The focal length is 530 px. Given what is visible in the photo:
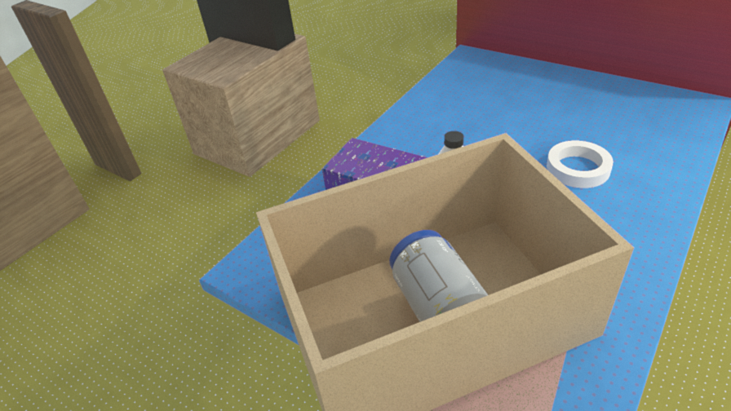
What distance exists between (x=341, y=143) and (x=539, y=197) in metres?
1.516

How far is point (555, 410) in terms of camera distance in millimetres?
644

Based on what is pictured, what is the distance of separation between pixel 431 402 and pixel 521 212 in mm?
312

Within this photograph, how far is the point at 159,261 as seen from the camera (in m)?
1.774

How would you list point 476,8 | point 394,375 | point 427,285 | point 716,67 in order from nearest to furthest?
point 394,375
point 427,285
point 716,67
point 476,8

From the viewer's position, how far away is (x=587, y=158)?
995 mm

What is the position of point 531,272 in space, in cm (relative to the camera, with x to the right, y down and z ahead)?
(24.9, 10.1, 80.0)

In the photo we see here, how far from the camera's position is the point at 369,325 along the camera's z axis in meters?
0.754

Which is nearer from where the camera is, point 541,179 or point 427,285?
point 427,285

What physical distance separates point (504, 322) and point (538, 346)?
103mm

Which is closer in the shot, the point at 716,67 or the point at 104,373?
the point at 716,67

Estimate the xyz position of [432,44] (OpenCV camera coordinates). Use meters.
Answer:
(0.353, -0.845, 2.795)

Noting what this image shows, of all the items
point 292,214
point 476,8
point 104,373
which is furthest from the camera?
point 104,373

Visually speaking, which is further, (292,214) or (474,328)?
(292,214)

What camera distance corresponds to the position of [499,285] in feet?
2.581

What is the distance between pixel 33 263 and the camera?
1.818 m

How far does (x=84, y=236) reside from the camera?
1902 millimetres

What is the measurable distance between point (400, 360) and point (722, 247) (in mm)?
1479

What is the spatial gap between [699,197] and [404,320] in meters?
0.552

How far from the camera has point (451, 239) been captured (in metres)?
0.866

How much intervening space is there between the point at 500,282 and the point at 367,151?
1.116 feet

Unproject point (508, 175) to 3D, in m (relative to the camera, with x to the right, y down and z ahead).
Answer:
(0.214, -0.044, 0.795)

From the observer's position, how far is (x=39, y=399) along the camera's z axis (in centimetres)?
142.4
